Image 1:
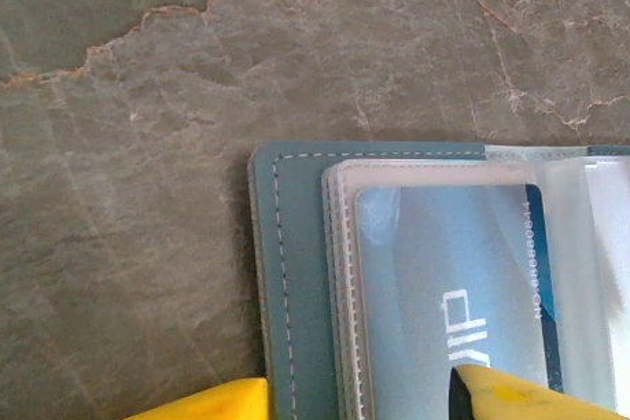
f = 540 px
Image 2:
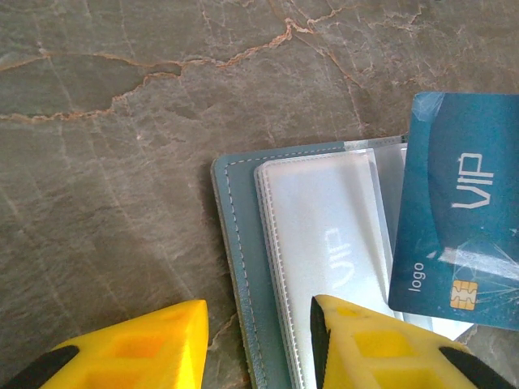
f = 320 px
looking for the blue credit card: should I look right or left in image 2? right
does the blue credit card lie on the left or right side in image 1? right
